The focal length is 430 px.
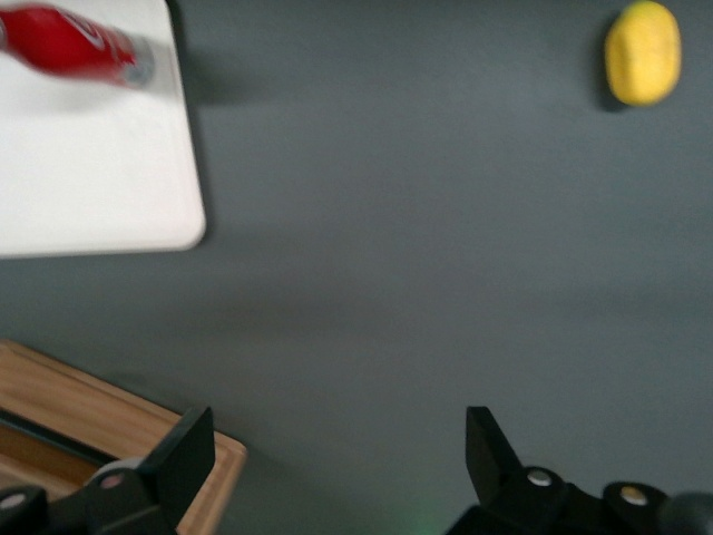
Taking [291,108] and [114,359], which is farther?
[114,359]

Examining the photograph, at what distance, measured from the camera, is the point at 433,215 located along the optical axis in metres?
0.465

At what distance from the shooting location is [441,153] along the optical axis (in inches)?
17.47

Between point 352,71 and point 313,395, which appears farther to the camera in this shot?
point 313,395

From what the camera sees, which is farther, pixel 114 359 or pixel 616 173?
pixel 114 359

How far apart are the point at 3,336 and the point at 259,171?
0.398 m

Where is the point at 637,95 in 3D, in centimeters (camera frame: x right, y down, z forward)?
(25.0, -15.6, 38.4)

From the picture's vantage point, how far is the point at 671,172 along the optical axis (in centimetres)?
44.3

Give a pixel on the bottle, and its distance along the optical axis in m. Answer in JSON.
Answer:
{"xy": [72, 46], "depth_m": 0.317}

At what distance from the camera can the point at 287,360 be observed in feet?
1.742

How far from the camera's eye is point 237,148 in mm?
449

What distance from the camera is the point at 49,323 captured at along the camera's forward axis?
20.78 inches

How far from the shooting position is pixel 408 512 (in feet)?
1.981

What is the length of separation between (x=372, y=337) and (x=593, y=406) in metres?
0.295

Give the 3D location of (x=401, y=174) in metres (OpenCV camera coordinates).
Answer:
(0.042, -0.099, 0.452)

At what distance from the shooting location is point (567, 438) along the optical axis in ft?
1.823

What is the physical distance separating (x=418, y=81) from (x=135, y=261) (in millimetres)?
371

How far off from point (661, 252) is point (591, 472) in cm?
31.0
